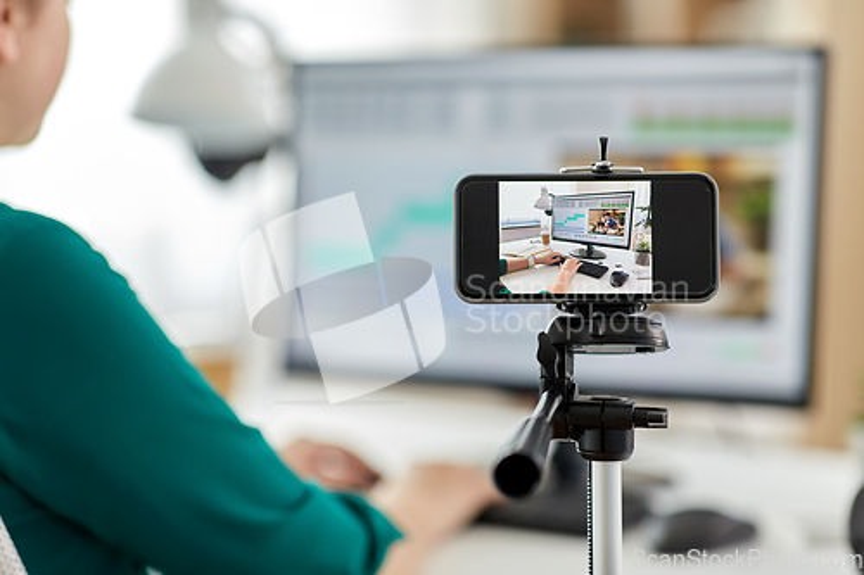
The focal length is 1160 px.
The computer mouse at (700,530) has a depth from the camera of 104.3cm.
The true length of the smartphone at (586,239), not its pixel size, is 14.9cm.
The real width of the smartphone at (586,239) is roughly 7.3cm.
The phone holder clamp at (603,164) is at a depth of 64.7cm.
